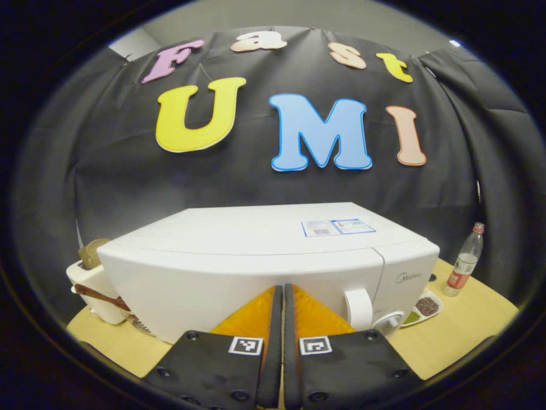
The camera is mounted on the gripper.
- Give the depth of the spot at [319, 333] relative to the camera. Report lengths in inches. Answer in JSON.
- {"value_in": 2.9}
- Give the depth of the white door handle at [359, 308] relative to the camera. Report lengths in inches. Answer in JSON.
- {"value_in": 4.7}
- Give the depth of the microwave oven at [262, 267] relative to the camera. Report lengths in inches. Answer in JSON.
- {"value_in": 5.6}
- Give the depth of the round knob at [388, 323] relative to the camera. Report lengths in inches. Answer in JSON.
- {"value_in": 5.7}
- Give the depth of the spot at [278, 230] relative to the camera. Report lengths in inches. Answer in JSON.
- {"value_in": 9.4}
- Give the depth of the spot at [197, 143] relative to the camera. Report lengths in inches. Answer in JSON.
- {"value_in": 21.6}
